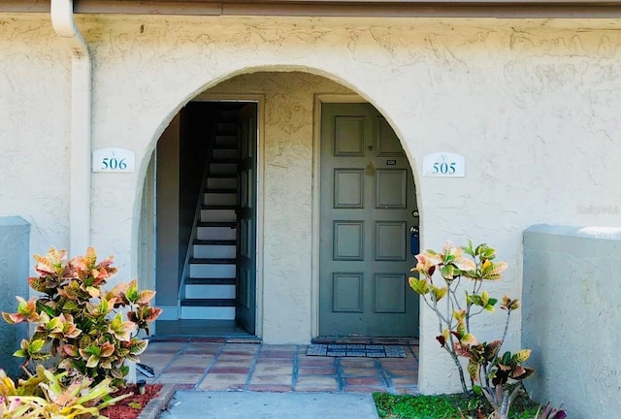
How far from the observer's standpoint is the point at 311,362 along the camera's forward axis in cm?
554

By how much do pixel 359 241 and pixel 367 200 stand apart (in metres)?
0.45

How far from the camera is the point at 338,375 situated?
5.11 metres

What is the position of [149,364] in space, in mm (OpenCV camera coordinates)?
(-1421, 1369, 5359)

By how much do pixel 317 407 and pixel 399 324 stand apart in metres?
2.28

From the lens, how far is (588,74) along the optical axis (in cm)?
457

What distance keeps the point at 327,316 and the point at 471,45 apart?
316cm

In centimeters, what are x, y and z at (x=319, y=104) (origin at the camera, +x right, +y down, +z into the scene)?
(10, -109, 629)

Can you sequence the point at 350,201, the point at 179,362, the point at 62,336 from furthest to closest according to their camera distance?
the point at 350,201 → the point at 179,362 → the point at 62,336

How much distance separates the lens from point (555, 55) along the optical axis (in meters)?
4.57

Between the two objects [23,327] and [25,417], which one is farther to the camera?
[23,327]

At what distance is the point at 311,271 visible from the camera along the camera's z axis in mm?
6223

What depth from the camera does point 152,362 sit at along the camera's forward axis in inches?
214

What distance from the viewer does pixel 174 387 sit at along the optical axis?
4582 mm

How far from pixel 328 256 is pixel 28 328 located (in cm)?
298

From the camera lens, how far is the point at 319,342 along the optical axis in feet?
20.4

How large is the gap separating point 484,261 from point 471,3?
1.79m

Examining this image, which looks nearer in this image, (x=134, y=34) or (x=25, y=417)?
(x=25, y=417)

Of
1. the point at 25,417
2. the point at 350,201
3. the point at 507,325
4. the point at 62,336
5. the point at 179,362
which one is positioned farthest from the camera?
the point at 350,201

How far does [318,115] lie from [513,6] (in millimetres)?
2477

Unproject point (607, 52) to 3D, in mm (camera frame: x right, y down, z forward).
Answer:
(2242, -1181, 4566)

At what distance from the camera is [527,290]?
453 cm

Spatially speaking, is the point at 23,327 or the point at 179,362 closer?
the point at 23,327
